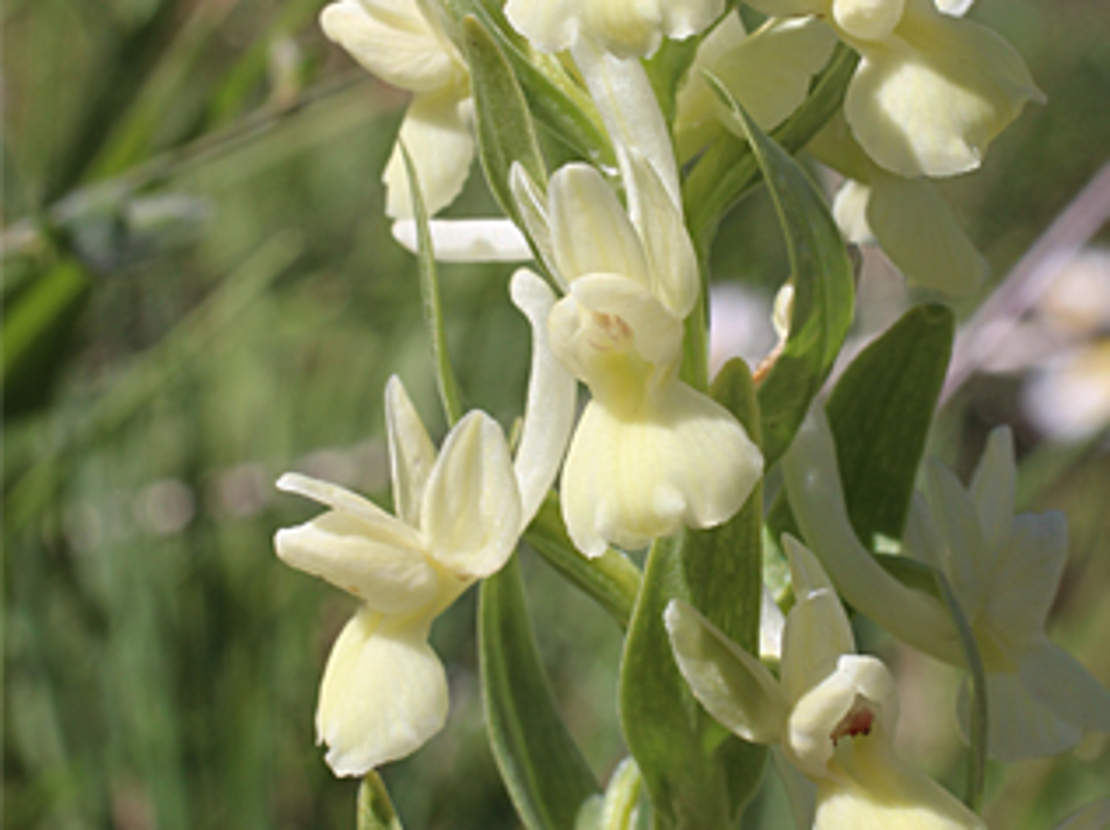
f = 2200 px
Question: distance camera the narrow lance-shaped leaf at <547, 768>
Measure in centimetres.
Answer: 11.9 cm.

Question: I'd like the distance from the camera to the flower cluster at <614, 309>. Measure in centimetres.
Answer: 10.3 cm.

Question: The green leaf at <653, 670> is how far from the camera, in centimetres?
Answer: 10.7 cm.

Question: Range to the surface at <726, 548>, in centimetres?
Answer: 10.6 cm.

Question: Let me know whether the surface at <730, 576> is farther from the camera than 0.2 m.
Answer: No.

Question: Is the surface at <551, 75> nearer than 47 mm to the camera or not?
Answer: No.

